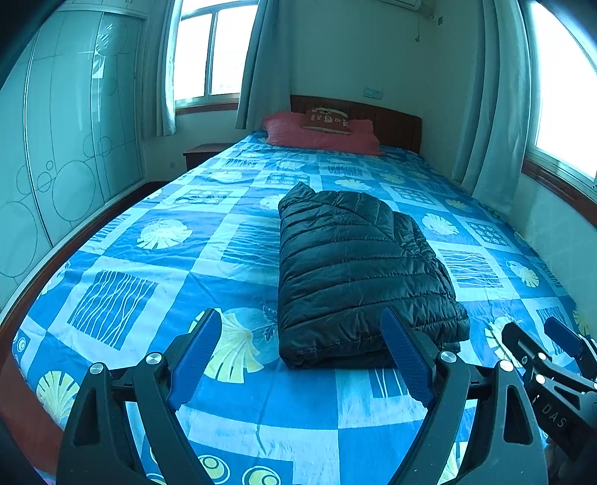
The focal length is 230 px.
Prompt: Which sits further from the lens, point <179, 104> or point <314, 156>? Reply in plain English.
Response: Point <179, 104>, it's more distant.

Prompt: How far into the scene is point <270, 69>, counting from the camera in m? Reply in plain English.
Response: 1.38m, roughly.

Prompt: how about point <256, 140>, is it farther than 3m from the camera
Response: no

